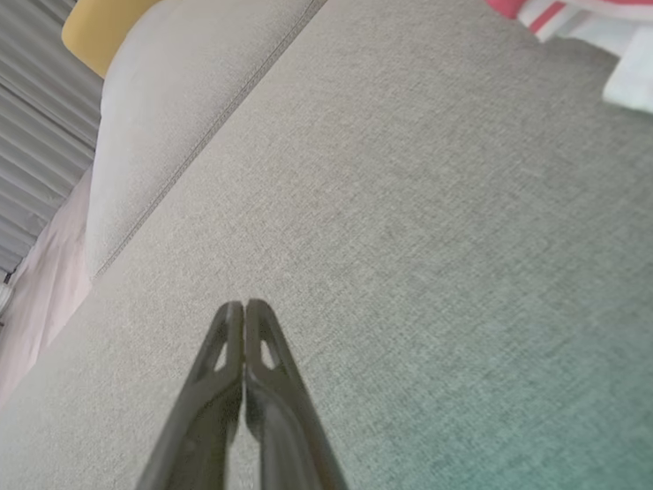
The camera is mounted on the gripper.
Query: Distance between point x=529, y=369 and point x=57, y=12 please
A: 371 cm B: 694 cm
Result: A
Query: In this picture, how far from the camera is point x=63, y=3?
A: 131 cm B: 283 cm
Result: B
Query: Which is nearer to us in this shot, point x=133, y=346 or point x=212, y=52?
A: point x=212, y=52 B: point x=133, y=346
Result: B
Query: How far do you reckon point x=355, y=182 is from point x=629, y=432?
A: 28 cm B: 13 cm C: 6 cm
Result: B
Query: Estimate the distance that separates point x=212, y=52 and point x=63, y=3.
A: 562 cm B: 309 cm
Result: B
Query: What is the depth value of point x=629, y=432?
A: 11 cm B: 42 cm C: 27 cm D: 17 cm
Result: A
